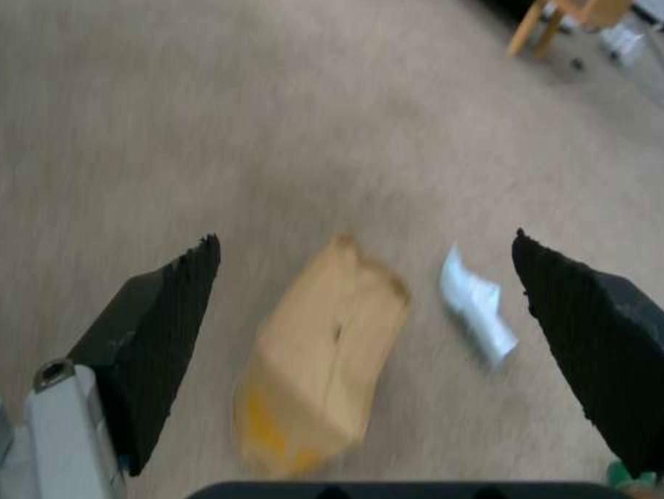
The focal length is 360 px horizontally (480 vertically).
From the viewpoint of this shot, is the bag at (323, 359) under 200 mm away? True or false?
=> False.
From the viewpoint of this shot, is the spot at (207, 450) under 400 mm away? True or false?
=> True.
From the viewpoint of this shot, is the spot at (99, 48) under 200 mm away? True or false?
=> False.
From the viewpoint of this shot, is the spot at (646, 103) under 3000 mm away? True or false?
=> True.
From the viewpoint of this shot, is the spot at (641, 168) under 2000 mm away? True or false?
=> True.
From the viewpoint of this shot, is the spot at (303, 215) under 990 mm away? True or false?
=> True.
